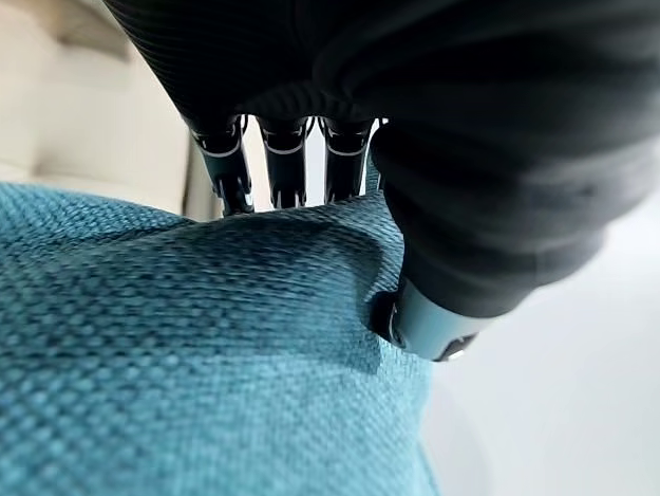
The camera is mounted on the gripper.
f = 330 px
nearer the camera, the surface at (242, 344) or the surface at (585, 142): the surface at (585, 142)
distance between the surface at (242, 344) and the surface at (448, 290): 5 cm
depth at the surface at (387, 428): 8 cm
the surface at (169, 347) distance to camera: 6 cm
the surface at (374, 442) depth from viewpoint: 8 cm
